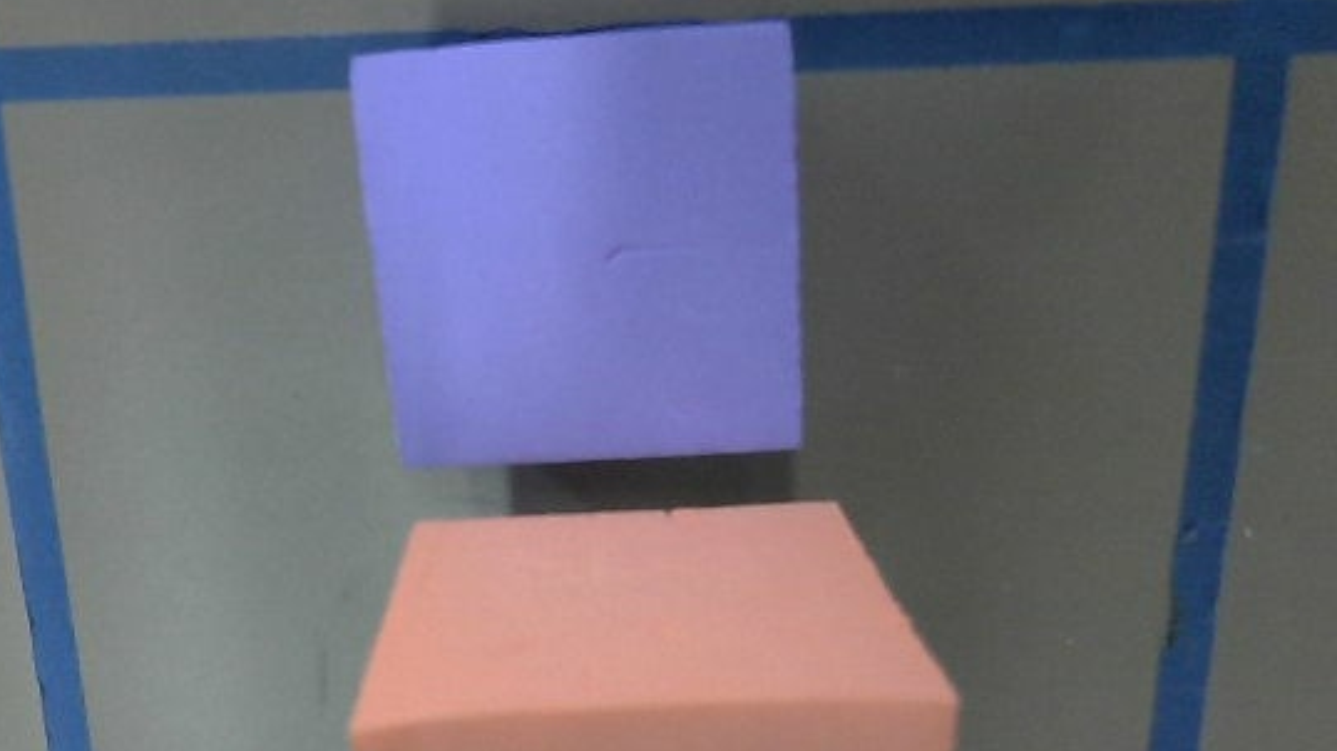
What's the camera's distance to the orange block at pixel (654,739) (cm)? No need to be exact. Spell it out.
twelve centimetres
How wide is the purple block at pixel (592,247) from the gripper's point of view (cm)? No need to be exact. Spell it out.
six centimetres
